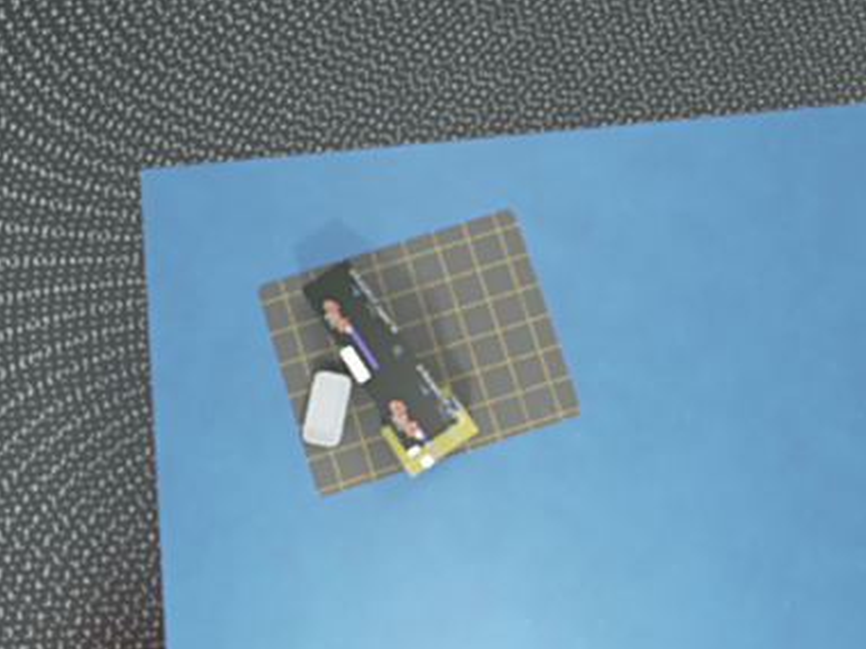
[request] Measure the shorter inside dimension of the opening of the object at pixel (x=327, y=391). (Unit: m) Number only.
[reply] 0.04
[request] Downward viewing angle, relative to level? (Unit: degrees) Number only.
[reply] 83
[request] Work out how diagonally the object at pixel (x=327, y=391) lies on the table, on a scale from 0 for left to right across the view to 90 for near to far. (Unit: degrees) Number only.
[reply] 79
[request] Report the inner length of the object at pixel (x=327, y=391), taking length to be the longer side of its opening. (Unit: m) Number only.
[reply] 0.08
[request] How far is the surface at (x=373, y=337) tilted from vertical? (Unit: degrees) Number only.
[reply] 73
